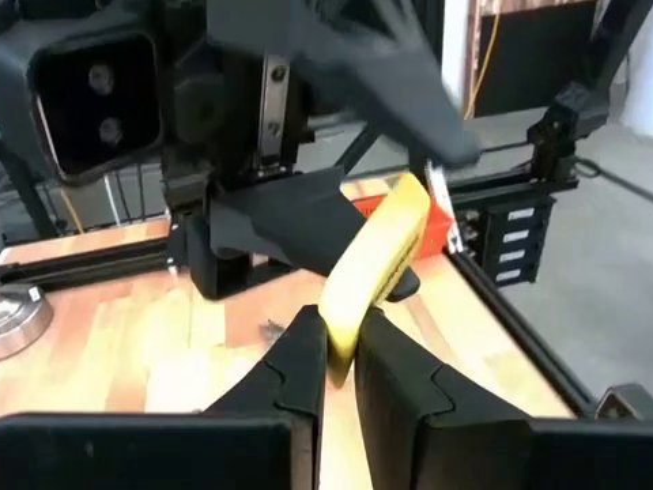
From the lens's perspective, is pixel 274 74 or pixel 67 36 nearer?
pixel 67 36

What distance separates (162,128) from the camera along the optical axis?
15.1 centimetres

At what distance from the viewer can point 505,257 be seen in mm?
836

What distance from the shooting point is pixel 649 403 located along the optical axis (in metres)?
0.383

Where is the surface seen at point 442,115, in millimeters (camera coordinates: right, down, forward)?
(29, -32, 112)

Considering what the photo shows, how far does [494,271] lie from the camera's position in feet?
2.773

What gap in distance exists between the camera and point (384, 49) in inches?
4.75

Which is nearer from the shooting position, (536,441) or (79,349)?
(536,441)

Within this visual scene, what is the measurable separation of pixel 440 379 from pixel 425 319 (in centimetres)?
51.7

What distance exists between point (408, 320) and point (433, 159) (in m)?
0.482

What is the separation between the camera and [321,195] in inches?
6.91

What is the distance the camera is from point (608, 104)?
0.713 metres

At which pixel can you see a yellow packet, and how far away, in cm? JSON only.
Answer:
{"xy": [373, 266], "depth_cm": 11.0}

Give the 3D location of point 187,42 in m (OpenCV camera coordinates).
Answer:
(-0.048, -0.069, 0.147)

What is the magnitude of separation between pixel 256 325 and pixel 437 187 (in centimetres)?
35.4

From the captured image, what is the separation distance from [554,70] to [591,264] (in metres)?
2.185

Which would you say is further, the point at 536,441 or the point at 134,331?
the point at 134,331

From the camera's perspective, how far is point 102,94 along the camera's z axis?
0.128m
